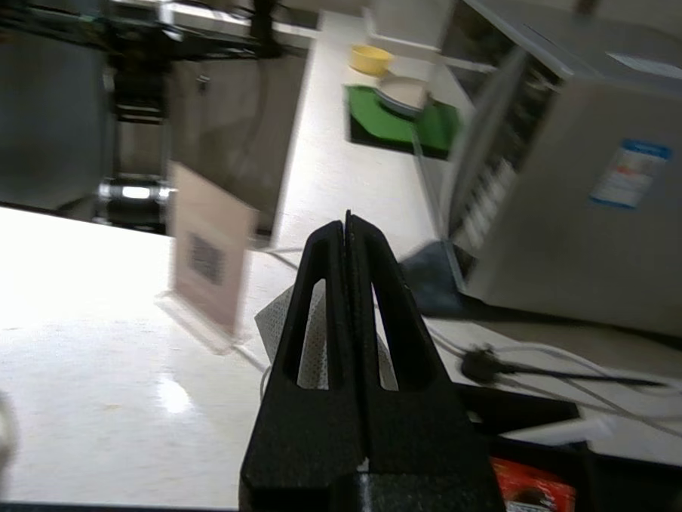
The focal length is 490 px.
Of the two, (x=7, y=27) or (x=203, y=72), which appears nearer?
(x=7, y=27)

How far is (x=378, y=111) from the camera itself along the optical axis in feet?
3.316

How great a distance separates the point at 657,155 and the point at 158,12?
1072mm

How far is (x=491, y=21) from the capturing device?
0.610 meters

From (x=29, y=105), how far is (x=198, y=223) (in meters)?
1.343

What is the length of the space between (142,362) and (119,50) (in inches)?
37.01

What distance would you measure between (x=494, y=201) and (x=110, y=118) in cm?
105.0

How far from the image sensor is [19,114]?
141.8 centimetres

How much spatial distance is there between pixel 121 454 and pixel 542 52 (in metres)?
0.514

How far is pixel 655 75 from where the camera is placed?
468 millimetres

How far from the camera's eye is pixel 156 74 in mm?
1140

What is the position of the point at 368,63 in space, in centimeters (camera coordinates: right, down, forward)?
(6.3, -48.5, 122.4)

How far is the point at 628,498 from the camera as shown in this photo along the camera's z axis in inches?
16.89

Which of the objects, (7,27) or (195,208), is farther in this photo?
(7,27)

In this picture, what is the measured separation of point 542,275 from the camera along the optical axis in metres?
0.534

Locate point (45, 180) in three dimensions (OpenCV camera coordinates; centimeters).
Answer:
(-100.8, -25.8, 155.1)

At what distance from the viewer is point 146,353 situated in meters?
0.447

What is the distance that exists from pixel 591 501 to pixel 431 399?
33.8 cm

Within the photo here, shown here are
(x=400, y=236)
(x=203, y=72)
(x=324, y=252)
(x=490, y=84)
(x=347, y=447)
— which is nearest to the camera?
(x=347, y=447)

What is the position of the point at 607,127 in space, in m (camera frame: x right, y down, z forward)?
(0.230, -0.112, 0.437)

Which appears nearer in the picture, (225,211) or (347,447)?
(347,447)

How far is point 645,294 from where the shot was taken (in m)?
0.550

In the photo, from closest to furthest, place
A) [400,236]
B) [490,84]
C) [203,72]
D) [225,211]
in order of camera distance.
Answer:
[225,211] < [490,84] < [400,236] < [203,72]
